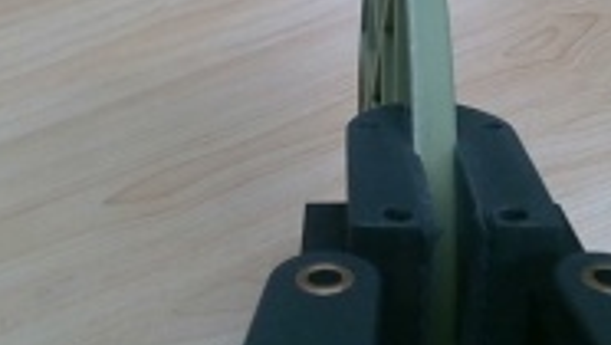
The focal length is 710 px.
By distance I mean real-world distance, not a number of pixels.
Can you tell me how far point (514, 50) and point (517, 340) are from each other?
0.916 feet

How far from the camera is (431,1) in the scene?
0.346ft

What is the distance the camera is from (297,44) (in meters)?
0.335

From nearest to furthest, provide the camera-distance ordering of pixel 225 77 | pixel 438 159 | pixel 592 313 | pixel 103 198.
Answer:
1. pixel 592 313
2. pixel 438 159
3. pixel 103 198
4. pixel 225 77

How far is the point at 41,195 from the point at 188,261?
6.7cm

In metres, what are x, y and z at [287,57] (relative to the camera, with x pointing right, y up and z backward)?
(-0.008, 0.054, -0.331)

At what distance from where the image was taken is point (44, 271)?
0.890 feet

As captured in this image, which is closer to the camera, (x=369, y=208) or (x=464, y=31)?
(x=369, y=208)

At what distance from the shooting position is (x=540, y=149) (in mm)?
307

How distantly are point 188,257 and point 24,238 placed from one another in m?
0.063

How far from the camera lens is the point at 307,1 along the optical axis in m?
0.350

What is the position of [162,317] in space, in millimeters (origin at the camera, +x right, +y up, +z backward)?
(-51, -51, -263)

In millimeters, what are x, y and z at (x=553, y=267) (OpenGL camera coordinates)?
(27, -10, -76)

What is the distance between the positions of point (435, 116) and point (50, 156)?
9.28 inches

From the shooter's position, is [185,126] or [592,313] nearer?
[592,313]

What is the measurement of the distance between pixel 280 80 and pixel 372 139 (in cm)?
22.9

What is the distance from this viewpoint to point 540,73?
0.330m

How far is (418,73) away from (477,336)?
0.037m

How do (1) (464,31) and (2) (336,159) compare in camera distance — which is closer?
(2) (336,159)

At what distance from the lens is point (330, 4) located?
35.0 centimetres

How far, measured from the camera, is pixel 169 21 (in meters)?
0.340

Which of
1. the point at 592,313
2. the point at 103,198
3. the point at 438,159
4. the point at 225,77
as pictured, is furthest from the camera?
the point at 225,77

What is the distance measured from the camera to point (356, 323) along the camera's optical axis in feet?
0.221
